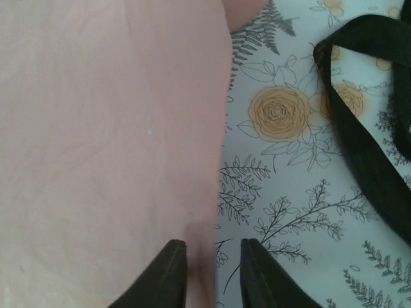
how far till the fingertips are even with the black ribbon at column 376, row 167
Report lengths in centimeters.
Approx. 7.3 cm.
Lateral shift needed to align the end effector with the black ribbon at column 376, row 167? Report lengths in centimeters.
Estimate: 9.2 cm to the right.
